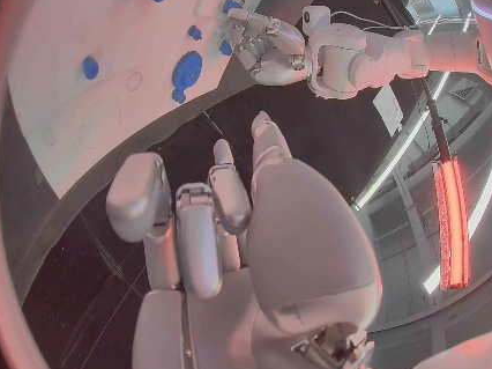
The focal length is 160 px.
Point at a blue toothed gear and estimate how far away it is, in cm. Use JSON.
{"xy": [186, 72], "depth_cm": 21.1}
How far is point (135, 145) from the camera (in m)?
0.222
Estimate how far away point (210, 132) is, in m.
1.016
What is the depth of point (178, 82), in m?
0.213
